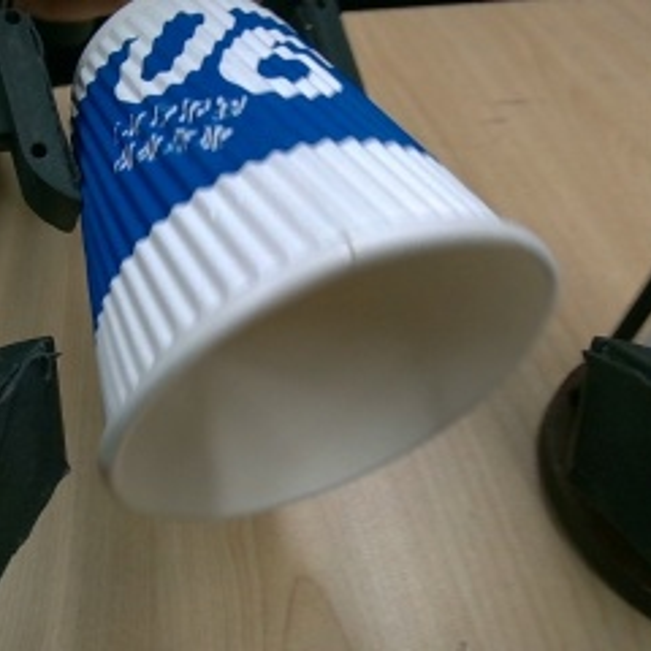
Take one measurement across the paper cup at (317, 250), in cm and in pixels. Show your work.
True span ≈ 8.7 cm
Endpoints: (300, 41), (338, 485)
Apparent span = √((338 - 300)² + (485 - 41)²) = 446 px
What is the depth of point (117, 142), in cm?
10.2
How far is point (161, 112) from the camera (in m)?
0.099
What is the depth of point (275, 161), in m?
0.082
